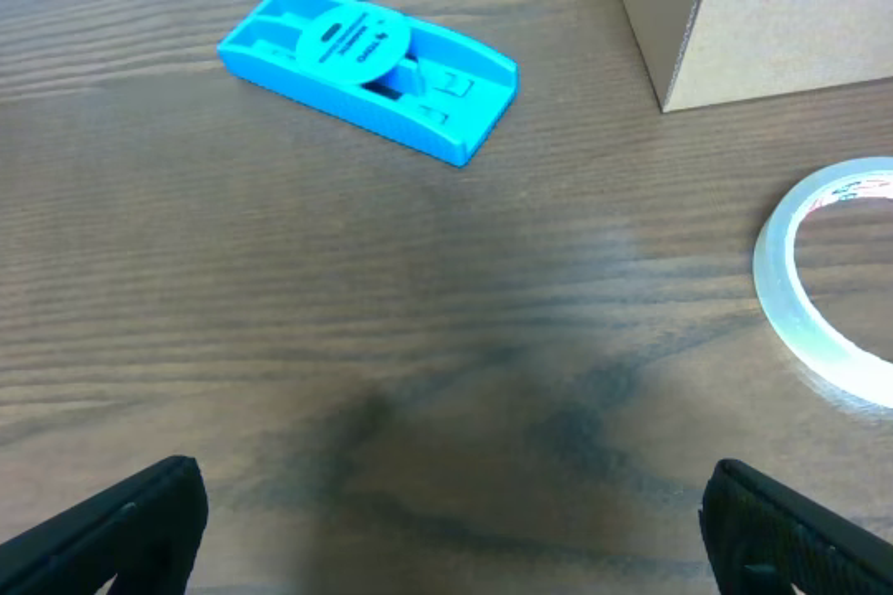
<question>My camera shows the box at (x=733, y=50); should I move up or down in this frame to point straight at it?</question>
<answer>Go up to aim at the box.</answer>
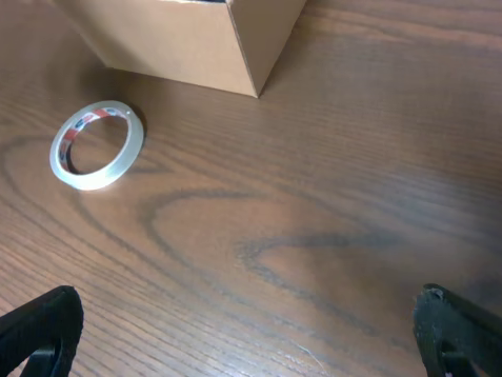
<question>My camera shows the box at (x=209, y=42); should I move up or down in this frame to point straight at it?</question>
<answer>Go up to aim at the box.</answer>
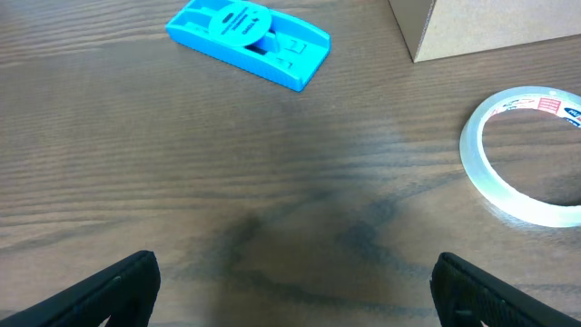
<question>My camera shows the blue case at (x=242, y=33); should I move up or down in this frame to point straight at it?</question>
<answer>Go up to aim at the blue case.</answer>
